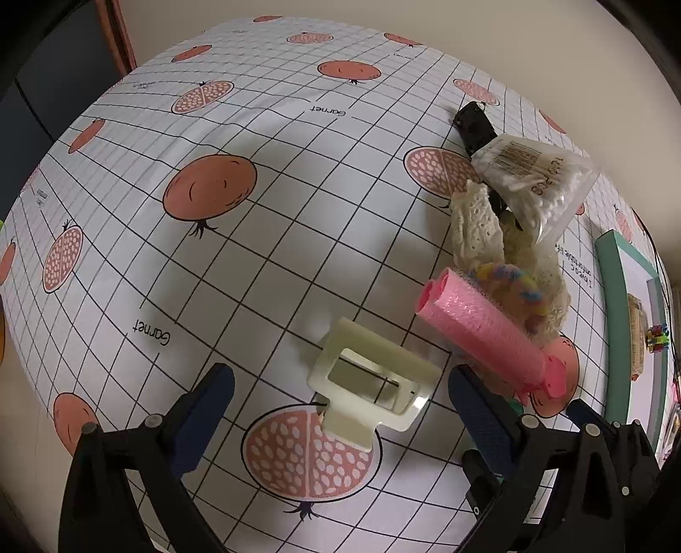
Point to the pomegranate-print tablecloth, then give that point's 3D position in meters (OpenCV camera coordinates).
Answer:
(256, 255), at (-0.047, -0.021, 0.143)

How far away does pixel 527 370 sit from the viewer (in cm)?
10.1

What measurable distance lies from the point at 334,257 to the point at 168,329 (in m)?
0.10

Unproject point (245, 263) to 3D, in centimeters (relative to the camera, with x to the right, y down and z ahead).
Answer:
(-5.3, -1.7, 14.1)

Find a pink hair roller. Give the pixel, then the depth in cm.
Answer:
(490, 336), 9.9 cm

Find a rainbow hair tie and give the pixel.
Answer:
[511,277]

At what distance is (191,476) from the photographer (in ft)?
0.34

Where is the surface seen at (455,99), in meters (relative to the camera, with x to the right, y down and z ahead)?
(0.134, -0.225, 0.219)

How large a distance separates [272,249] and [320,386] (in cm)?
8.1

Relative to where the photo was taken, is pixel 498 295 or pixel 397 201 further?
pixel 397 201

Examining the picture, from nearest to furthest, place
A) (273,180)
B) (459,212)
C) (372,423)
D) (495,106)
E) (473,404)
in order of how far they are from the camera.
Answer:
(473,404) → (372,423) → (459,212) → (273,180) → (495,106)

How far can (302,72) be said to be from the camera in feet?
0.68

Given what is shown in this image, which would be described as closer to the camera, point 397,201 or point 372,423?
point 372,423

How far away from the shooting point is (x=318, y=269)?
144mm

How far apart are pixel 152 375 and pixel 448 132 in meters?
0.30

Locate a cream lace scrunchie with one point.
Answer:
[477,230]

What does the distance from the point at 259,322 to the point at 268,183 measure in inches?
3.58

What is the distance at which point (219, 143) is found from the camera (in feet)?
0.55

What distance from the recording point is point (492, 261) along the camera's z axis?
0.392 feet

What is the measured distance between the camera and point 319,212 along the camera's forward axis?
154 millimetres

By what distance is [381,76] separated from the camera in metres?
0.22
